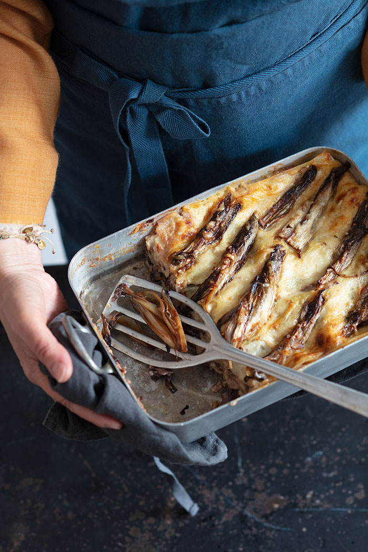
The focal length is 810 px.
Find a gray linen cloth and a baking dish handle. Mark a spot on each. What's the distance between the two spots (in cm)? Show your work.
Gray linen cloth: at (118, 408), depth ≈ 81.1 cm
Baking dish handle: at (80, 346), depth ≈ 84.1 cm
Gap across the image ≈ 7.3 cm
Depth gap = 84.1 - 81.1 = 3.0 cm
Straight-line distance = √(gap across the image² + depth gap²) = √(7.3² + 3.0²) = 7.9 cm
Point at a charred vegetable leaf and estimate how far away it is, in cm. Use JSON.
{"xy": [255, 302], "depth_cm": 89.9}
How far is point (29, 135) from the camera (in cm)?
97.8
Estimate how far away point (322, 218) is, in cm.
98.7
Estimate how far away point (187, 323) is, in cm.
90.9
